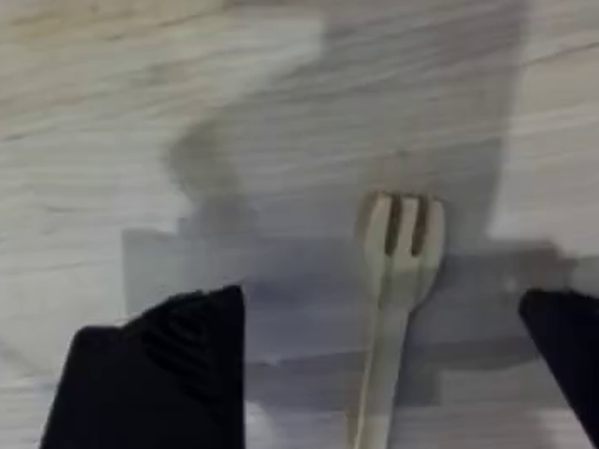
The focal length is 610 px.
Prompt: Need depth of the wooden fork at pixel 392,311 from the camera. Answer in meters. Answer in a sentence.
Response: The wooden fork at pixel 392,311 is at a depth of 0.213 m.

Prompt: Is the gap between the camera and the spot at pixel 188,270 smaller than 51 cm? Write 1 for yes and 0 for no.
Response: 1

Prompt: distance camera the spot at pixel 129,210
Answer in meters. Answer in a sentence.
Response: The distance from the camera to the spot at pixel 129,210 is 0.200 m.

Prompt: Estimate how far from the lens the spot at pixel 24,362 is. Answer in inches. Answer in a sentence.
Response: In this image, the depth of the spot at pixel 24,362 is roughly 8.6 in.

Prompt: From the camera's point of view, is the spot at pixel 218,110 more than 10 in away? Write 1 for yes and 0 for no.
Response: 0

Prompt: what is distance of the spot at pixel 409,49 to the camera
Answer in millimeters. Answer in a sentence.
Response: The spot at pixel 409,49 lies at roughly 187 mm from the camera.

